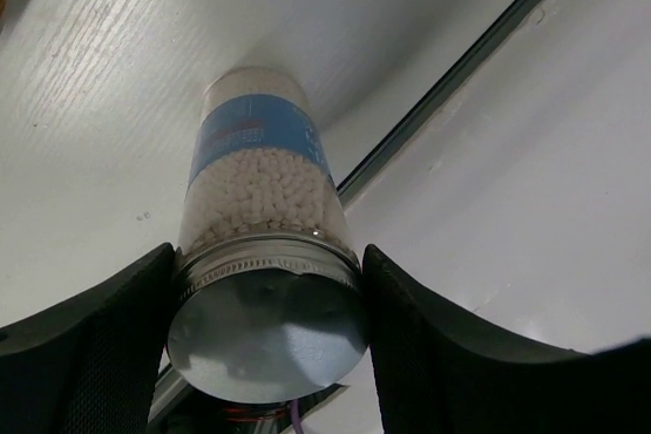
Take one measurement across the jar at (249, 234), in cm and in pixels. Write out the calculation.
True span ~ 5.0 cm
Endpoints: (181, 227), (349, 245)
Span in the image = sqrt((349 - 181)**2 + (245 - 227)**2) = 169 px
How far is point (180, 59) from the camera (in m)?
0.229
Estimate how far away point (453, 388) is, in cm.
6.6
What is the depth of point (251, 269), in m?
0.112
